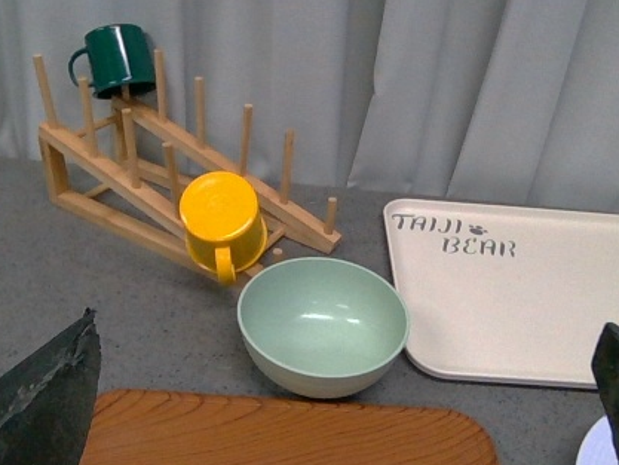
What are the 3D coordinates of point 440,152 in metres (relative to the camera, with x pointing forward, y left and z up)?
(0.740, -0.161, 0.099)

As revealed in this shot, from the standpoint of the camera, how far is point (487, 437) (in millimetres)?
442

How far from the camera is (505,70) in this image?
2.152ft

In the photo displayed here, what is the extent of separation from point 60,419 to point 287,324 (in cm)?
43.8

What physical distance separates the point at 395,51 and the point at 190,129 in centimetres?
26.3

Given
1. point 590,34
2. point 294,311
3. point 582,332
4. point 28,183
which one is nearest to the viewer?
point 294,311

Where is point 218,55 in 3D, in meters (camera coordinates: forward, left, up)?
(0.679, 0.105, 0.204)

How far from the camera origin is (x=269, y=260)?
621 millimetres

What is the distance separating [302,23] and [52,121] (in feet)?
0.94

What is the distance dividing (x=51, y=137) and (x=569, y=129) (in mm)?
588

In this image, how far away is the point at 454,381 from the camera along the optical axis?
0.50 meters

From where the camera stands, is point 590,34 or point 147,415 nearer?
point 147,415

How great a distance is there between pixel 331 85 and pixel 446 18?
0.14 m

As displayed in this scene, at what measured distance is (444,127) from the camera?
2.372ft

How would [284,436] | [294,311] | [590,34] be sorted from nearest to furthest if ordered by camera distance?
[284,436], [294,311], [590,34]

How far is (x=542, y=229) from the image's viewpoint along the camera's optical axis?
72.5 centimetres

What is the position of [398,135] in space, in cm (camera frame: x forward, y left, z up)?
(72.0, -10.7, 11.6)

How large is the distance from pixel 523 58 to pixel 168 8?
39.5 centimetres

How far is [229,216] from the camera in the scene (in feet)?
1.62

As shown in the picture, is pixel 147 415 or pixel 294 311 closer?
pixel 147 415

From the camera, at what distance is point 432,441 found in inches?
17.01

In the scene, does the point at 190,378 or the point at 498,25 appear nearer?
the point at 190,378

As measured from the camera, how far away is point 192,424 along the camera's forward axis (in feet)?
1.40
